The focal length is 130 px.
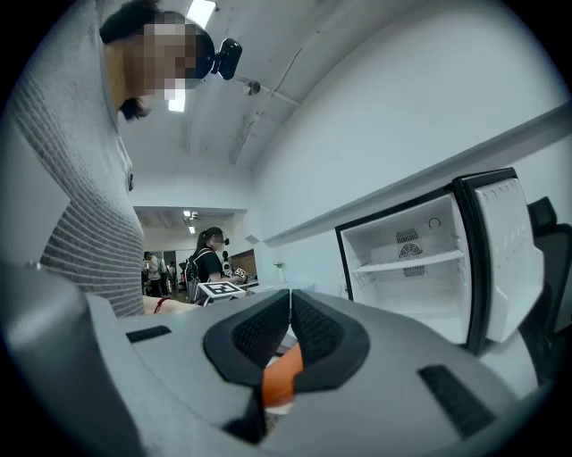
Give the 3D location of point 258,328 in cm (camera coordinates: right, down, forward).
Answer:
(-1.9, 6.4, 7.0)

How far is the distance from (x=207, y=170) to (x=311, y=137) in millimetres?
2078

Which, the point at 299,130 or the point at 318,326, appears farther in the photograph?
the point at 299,130

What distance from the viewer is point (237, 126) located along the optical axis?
193.3 centimetres

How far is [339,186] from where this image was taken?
44.78 inches

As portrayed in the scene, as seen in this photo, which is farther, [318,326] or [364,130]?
[364,130]

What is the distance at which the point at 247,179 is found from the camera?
2.756 m

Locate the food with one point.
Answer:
(281,379)

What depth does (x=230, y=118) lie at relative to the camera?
5.674 feet

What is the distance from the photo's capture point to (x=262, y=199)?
7.971ft

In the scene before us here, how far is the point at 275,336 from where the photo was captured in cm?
8.5

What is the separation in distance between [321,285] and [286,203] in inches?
44.43

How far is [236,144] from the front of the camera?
232.0 centimetres

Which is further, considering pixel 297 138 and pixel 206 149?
pixel 206 149

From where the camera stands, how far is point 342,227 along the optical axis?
49.0cm

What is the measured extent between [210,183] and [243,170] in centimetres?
80.6

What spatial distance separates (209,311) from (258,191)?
2.662 m

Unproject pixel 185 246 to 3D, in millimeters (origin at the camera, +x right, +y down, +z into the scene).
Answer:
(-4010, 797, 4419)
